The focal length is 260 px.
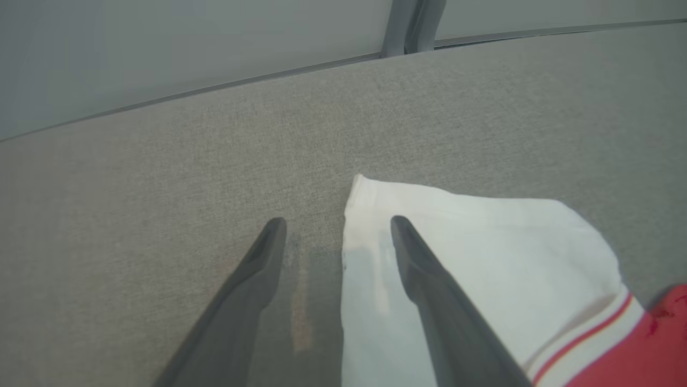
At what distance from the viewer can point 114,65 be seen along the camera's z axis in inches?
16.74

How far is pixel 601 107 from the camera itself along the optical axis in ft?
0.641

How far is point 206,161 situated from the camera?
0.539 feet

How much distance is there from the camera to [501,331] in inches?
4.89

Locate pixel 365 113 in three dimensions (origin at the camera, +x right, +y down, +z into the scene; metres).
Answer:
(0.016, -0.052, 0.185)

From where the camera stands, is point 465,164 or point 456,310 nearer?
point 456,310

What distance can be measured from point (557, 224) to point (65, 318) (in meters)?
0.264

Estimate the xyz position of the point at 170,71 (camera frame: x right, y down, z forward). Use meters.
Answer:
(-0.312, -0.213, 0.472)

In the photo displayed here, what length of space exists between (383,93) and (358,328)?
0.508 ft

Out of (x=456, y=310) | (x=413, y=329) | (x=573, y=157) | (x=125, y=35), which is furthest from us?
(x=125, y=35)

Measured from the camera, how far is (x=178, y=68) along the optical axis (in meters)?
0.471

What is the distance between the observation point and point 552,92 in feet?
0.658

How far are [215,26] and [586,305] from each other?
0.547m

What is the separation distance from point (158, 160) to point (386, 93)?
0.524 ft

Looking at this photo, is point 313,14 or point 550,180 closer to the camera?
point 550,180

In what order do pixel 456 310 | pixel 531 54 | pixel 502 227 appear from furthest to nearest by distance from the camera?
pixel 531 54 → pixel 502 227 → pixel 456 310

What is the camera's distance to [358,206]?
151 millimetres

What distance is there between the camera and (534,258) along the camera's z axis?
138 mm

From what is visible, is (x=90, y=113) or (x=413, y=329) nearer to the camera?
(x=413, y=329)

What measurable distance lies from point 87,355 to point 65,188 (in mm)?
99

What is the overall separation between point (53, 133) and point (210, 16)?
1.061 feet

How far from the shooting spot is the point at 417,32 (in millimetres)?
553

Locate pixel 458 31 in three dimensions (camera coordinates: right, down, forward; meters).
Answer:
(0.266, -0.361, 0.600)
